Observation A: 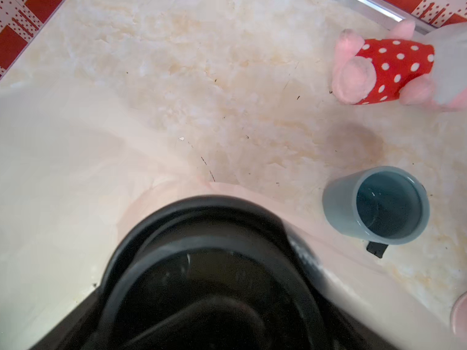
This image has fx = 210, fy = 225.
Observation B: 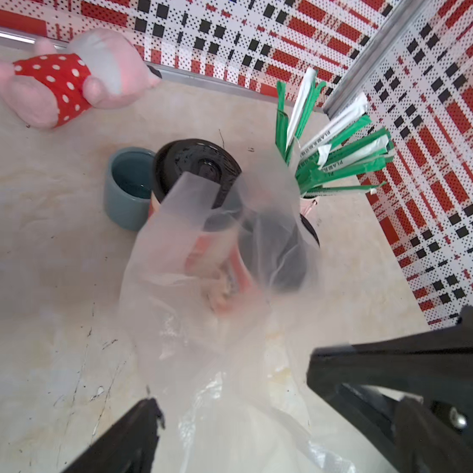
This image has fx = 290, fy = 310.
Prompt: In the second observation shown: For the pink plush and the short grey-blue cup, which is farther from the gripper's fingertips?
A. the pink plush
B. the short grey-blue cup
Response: A

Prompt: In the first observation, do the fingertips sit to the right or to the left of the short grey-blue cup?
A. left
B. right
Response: A

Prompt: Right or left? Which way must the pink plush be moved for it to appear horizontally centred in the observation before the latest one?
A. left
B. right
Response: A

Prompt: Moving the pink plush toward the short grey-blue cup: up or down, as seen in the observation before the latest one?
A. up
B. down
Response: B

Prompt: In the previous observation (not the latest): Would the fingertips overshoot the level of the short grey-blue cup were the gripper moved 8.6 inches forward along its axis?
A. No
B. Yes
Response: B

